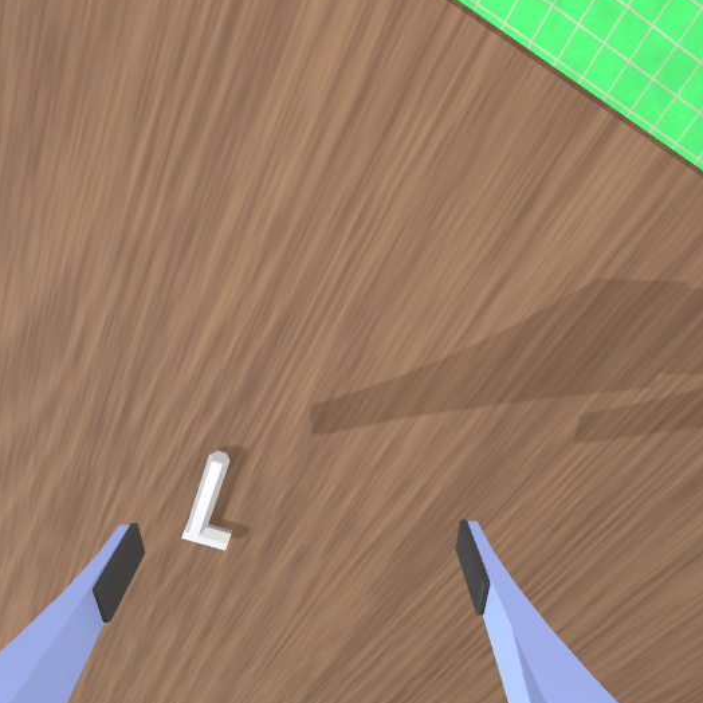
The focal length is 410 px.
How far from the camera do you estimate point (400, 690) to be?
0.703 feet

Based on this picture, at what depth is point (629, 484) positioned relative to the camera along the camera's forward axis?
15.8 centimetres

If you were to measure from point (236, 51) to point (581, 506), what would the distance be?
190 mm

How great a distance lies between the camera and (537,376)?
14.0 cm

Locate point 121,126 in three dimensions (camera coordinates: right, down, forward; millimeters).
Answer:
(-62, -60, 111)

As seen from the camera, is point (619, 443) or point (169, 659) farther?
point (169, 659)

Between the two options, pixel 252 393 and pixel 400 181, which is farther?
pixel 252 393

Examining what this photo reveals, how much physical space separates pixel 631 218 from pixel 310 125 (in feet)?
0.308

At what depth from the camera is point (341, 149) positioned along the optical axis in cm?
11.3

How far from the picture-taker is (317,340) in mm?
135

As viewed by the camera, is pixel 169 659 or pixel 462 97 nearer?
pixel 462 97

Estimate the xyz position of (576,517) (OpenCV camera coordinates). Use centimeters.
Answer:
(9.0, 6.6, 16.5)

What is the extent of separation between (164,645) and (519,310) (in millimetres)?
226

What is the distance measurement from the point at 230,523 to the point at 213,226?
118 mm

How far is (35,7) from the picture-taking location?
10.1cm

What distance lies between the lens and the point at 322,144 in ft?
0.369

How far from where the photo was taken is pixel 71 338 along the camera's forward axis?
136 millimetres
